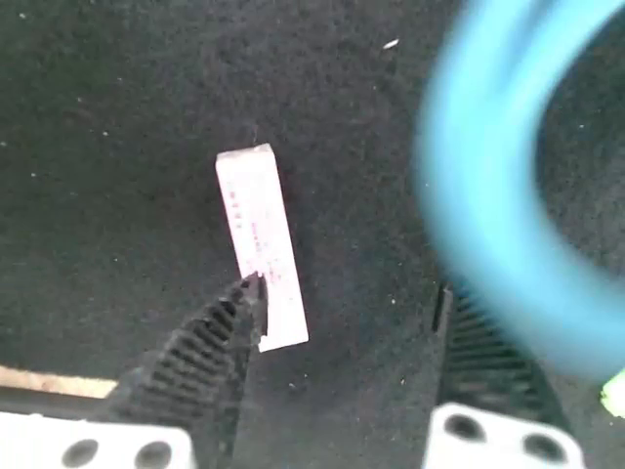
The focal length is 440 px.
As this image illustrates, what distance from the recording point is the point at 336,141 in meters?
0.138

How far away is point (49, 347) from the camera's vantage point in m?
0.146

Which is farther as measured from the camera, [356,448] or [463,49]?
[356,448]

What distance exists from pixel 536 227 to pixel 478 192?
0.026m

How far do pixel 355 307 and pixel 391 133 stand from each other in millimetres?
60

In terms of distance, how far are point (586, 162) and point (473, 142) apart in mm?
42

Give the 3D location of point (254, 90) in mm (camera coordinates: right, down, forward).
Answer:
(-15, -41, 131)

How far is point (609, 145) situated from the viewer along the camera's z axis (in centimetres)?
14.9

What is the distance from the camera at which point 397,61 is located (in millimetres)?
133

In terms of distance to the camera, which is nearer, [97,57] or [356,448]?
[97,57]

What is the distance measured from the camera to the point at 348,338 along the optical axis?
6.22 inches

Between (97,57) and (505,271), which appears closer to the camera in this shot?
(97,57)

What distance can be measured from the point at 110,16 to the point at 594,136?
0.154 metres

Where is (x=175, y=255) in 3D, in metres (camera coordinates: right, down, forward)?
(-0.042, 0.008, 0.142)

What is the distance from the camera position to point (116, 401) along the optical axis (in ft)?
0.275

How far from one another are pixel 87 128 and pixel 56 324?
0.065 m

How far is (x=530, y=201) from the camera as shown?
0.498ft

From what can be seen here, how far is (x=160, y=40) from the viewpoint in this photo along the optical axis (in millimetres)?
124

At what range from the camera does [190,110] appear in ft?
0.427

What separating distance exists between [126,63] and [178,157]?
0.095 feet

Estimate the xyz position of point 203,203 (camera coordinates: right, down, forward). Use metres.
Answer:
(-0.032, -0.008, 0.138)
